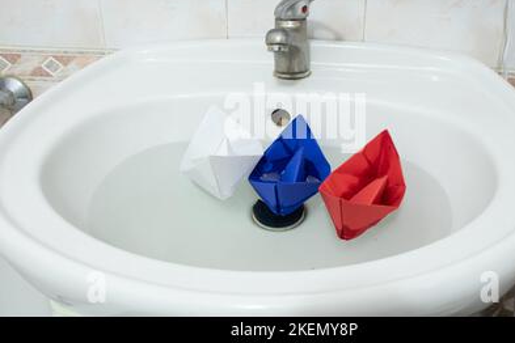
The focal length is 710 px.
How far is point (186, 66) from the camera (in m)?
0.947
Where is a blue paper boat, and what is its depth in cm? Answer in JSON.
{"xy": [290, 169], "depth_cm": 80.6}
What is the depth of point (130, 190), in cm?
81.6
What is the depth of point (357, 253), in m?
0.771
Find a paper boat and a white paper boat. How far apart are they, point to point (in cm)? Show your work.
Paper boat: at (364, 187), depth: about 79.5 cm
White paper boat: at (220, 155), depth: about 77.6 cm
Offset across the image: about 16.4 cm
Depth offset = 79.5 - 77.6 = 1.9 cm
Straight-line distance = sqrt(offset across the image^2 + depth offset^2) = sqrt(16.4^2 + 1.9^2) = 16.5 cm
